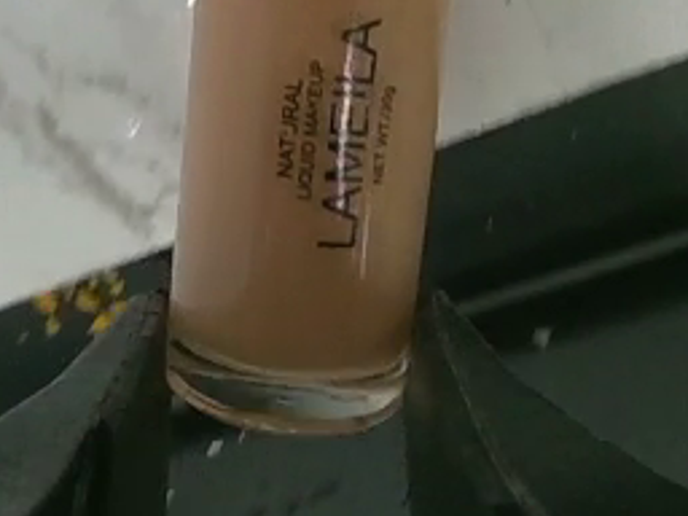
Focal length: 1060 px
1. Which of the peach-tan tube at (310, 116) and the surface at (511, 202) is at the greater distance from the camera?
the surface at (511, 202)
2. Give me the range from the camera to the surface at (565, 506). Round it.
8cm
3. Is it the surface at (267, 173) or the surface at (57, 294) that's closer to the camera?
the surface at (267, 173)
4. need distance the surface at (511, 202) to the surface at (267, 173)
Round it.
6cm
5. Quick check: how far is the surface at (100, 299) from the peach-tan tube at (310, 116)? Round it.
8cm
